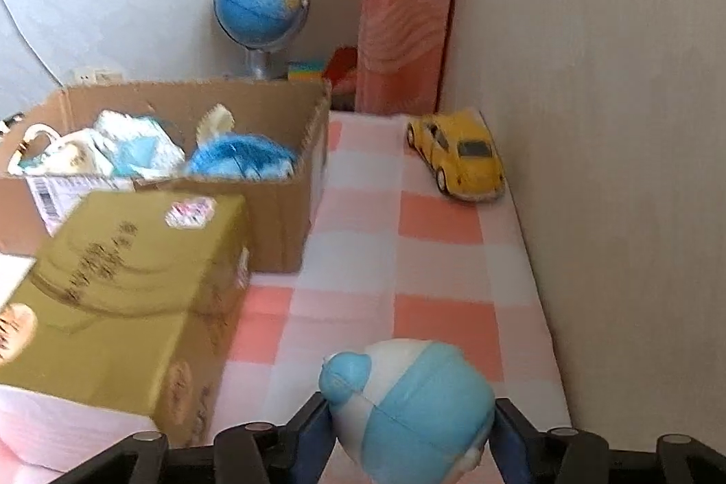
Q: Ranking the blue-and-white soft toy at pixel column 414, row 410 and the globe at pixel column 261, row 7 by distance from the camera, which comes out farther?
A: The globe
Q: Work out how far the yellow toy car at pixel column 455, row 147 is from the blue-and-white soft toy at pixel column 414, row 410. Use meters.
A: About 0.275 meters
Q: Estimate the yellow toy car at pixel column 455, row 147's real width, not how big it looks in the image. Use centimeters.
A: About 5.1 centimeters
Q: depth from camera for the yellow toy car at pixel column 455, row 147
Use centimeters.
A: About 35.9 centimeters
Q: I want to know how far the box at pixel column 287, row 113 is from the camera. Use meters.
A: About 0.347 meters
